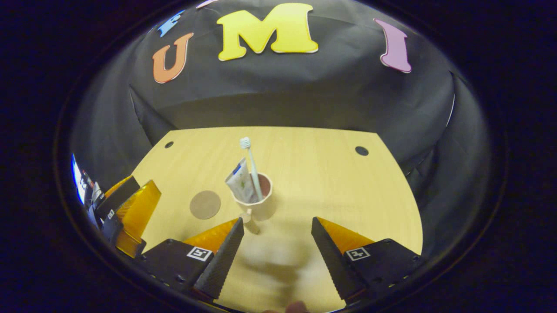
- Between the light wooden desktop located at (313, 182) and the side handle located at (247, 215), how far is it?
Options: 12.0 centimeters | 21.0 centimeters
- 21.0 centimeters
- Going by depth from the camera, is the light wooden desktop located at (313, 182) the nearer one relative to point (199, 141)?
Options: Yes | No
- Yes
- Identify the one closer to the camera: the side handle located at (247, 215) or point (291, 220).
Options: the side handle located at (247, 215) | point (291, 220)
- the side handle located at (247, 215)
